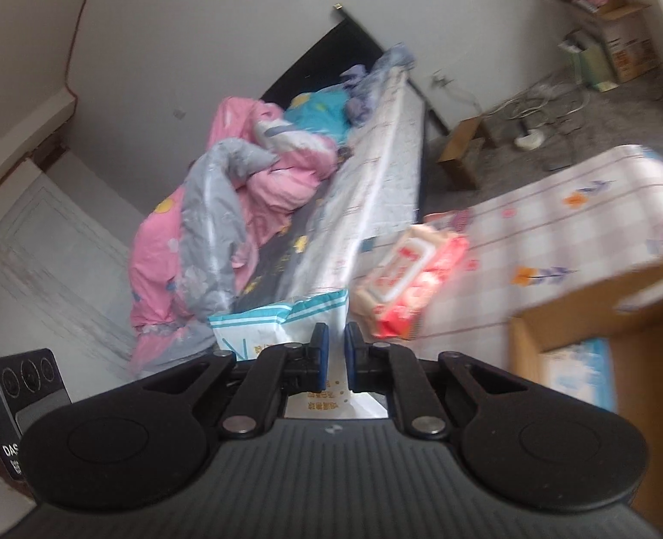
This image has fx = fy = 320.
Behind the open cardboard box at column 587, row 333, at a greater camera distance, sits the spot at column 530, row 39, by 85cm.
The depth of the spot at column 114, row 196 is 310cm.
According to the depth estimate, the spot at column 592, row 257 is 29cm from the camera.
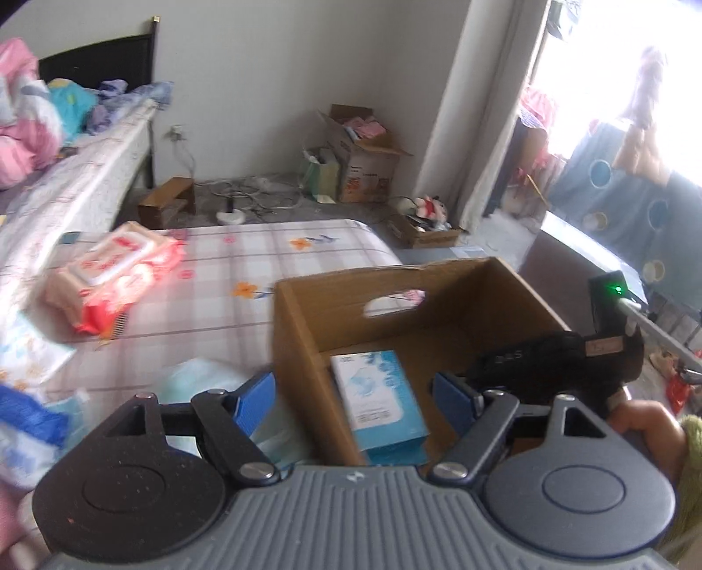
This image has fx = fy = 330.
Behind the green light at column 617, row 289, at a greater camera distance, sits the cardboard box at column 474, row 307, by 22cm.
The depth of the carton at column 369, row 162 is 159cm.
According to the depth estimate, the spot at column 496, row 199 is 189cm from the camera.
